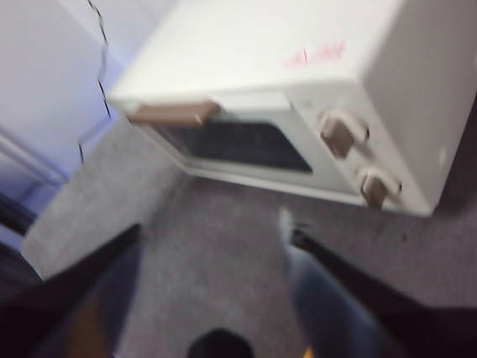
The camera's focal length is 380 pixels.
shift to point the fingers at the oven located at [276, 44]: Right by 52 mm and up by 48 mm.
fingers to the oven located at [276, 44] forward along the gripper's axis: 212 mm.
